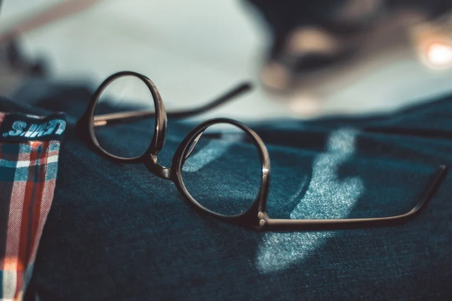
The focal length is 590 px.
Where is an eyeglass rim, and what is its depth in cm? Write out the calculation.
Pixel: (264, 179)
Edge pixels: (187, 134), (261, 210)
Apparent size = √((261 - 187)² + (210 - 134)²) = 106 px
Physical size ≈ 4.9 cm
Distance from the camera = focal length × physical size / apparent size = 590 × 4.9 / 106 = 27.3 cm
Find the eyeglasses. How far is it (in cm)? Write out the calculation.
Pixel: (190, 144)
Edge pixels: (85, 113), (404, 221)
Apparent size = √((404 - 85)² + (221 - 113)²) = 337 px
Physical size ≈ 16.4 cm
Distance from the camera = focal length × physical size / apparent size = 590 × 16.4 / 337 = 28.7 cm
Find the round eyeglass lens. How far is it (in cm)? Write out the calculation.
Pixel: (223, 169)
Edge pixels: (216, 124), (229, 214)
Apparent size = √((229 - 216)² + (214 - 124)²) = 91 px
Physical size ≈ 4.9 cm
Distance from the camera = focal length × physical size / apparent size = 590 × 4.9 / 91 = 31.8 cm
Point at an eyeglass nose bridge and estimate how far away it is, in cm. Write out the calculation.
Pixel: (157, 168)
Edge pixels: (144, 157), (172, 178)
Apparent size = √((172 - 144)² + (178 - 157)²) = 35 px
Physical size ≈ 1.7 cm
Distance from the camera = focal length × physical size / apparent size = 590 × 1.7 / 35 = 28.7 cm
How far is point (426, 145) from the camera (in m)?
0.363
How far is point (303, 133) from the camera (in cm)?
39.0
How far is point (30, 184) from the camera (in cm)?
27.4
